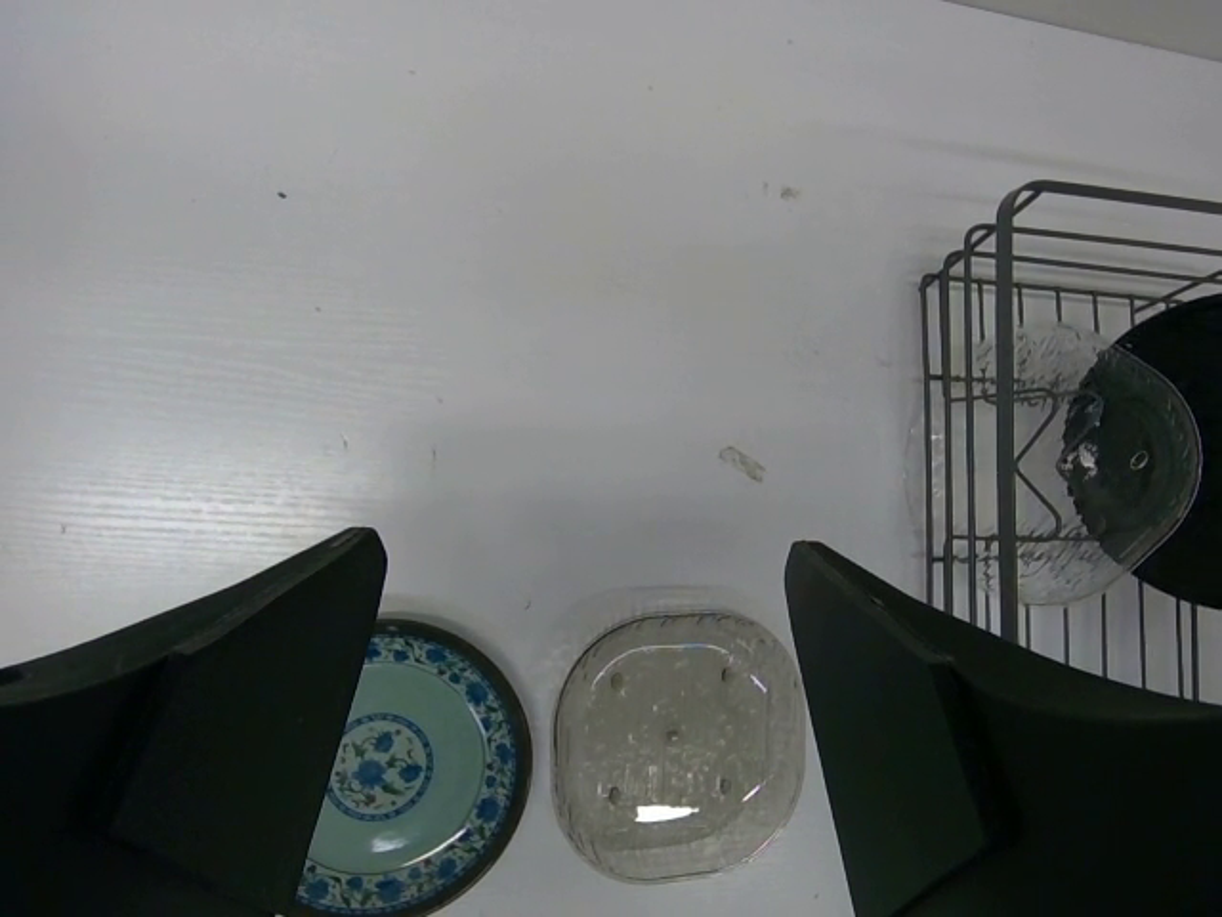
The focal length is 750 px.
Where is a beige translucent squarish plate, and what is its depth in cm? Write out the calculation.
Position in the image: (680, 734)
Edges: (671, 616), (685, 876)
Size in the image = sqrt((685 - 671)^2 + (876 - 616)^2) = 260 px
Physical size ≈ 14.5 cm
Distance = focal length * physical size / size in the image = 750 * 14.5 / 260 = 41.8 cm
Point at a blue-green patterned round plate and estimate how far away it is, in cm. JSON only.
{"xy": [430, 774], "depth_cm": 38.2}
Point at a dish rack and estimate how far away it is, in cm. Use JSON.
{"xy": [1083, 256], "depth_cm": 50.7}
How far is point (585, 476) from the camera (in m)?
0.412
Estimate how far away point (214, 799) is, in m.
0.089
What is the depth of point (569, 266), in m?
0.415
